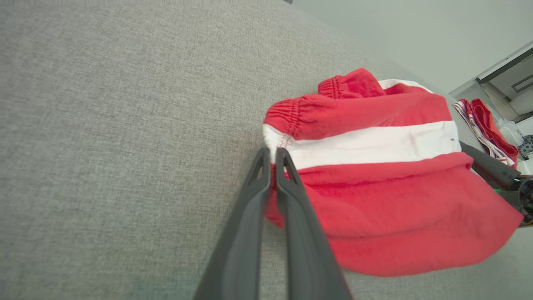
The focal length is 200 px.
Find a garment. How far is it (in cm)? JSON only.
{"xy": [374, 174], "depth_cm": 15.5}
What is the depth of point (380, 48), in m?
0.76
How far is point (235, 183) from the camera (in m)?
0.14
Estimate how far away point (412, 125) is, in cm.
19.9
